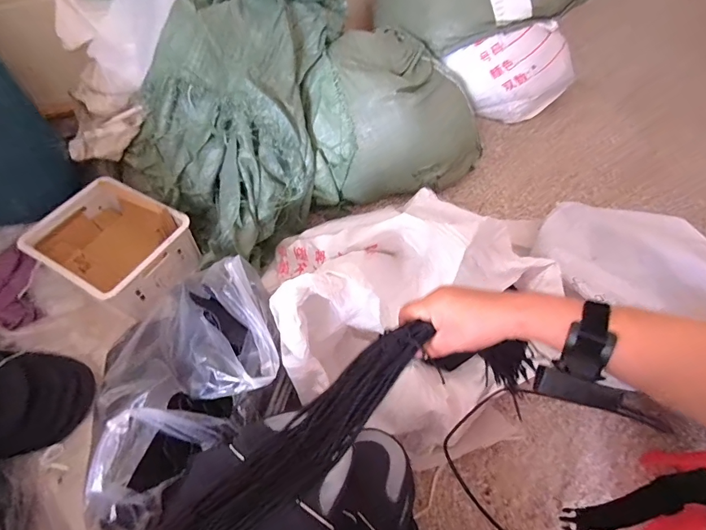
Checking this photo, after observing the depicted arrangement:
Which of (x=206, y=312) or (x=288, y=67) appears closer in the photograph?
(x=206, y=312)

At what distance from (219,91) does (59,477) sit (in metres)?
0.81

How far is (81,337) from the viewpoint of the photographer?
2.733 ft

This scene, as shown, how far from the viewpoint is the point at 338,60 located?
92.7 centimetres

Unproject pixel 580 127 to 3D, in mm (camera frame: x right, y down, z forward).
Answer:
(770, -466, 1313)

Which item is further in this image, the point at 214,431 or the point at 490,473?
the point at 490,473

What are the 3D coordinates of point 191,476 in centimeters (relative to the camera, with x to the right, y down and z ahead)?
(-22.5, 29.5, 54.0)

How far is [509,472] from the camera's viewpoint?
0.71 meters

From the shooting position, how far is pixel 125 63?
84.6 centimetres

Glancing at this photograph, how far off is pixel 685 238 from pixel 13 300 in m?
1.46

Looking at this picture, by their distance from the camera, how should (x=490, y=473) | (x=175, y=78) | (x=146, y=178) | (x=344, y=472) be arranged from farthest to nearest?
(x=146, y=178), (x=175, y=78), (x=490, y=473), (x=344, y=472)

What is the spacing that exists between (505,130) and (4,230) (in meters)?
1.45

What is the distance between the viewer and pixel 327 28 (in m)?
0.96

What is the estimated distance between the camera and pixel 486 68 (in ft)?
3.80

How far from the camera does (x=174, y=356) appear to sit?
0.60m

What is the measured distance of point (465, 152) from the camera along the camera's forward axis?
109.9 centimetres

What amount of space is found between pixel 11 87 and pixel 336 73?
74.4cm

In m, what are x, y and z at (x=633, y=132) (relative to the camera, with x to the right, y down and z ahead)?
(1.035, -0.489, 1.431)

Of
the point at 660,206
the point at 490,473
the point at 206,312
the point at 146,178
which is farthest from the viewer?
the point at 660,206

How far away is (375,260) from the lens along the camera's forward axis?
31.51 inches

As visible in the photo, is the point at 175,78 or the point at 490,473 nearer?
the point at 490,473

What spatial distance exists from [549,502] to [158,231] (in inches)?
36.80

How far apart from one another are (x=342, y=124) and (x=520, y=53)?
64.6 cm
